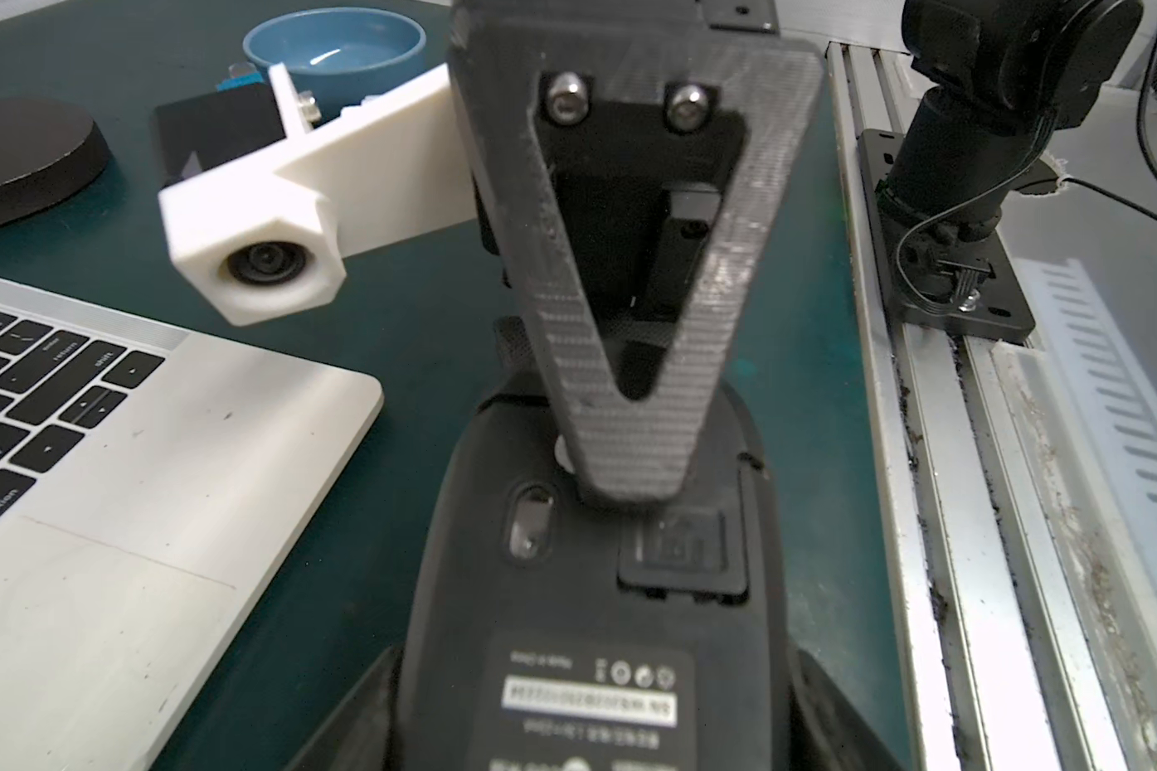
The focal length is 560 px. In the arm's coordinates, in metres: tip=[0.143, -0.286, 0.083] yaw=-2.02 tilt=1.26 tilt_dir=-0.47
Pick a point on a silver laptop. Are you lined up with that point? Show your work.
Silver laptop: pixel (68, 574)
Where the gripper would land if lowered straight down: (598, 682)
Gap right in the picture ≈ -0.158 m
Gap up in the picture ≈ 0.046 m
Picture right, in the arm's axes = (cos(yaw), sin(yaw)) = (cos(-2.02), sin(-2.02)) = (-0.434, -0.901)
Picture up, in the arm's axes = (-sin(yaw), cos(yaw)) = (0.901, -0.434)
Move = gap right * picture right + gap up * picture up = -0.158 * (-0.434, -0.901) + 0.046 * (0.901, -0.434) = (0.110, 0.122) m
Goal = tip + move = (0.143, -0.286) + (0.110, 0.122) = (0.253, -0.164) m
Length of the move = sqrt(0.110^2 + 0.122^2) = 0.164 m
Lined up (within 0.02 m)? 0.164 >= 0.02, so no
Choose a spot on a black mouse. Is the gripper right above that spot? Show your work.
Black mouse: pixel (585, 659)
Where the gripper would land if lowered straight down: (598, 682)
Gap right in the picture ≈ -0.003 m
Gap up in the picture ≈ -0.006 m (measured in the arm's xy plane; from this camera angle, the point appears above the landing spot)
Picture right, in the arm's axes = (cos(yaw), sin(yaw)) = (cos(-2.02), sin(-2.02)) = (-0.434, -0.901)
Picture up, in the arm's axes = (-sin(yaw), cos(yaw)) = (0.901, -0.434)
Move = gap right * picture right + gap up * picture up = -0.003 * (-0.434, -0.901) + (-0.006) * (0.901, -0.434) = (-0.004, 0.005) m
Goal = tip + move = (0.143, -0.286) + (-0.004, 0.005) = (0.139, -0.281) m
Length of the move = sqrt((-0.004)^2 + 0.005^2) = 0.006 m
Lined up (within 0.02 m)? 0.006 < 0.02, so yes
